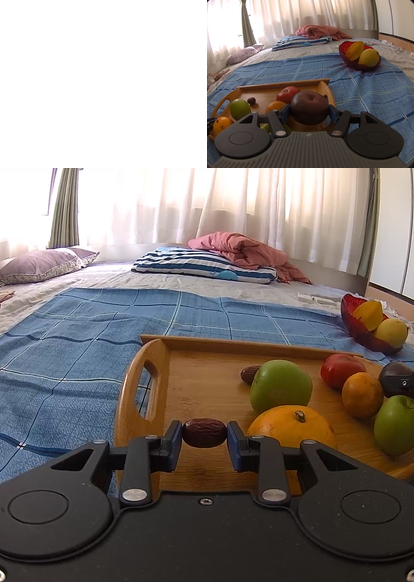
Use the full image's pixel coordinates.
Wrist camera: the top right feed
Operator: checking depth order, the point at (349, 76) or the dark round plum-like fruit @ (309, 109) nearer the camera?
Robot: The dark round plum-like fruit @ (309, 109)
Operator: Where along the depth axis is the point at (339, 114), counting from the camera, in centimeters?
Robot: About 9.3 cm
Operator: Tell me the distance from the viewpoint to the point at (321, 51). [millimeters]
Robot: About 701 mm
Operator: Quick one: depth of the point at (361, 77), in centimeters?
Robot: About 30.1 cm
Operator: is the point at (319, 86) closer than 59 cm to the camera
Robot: Yes
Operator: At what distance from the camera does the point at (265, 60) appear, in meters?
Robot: About 0.741 m
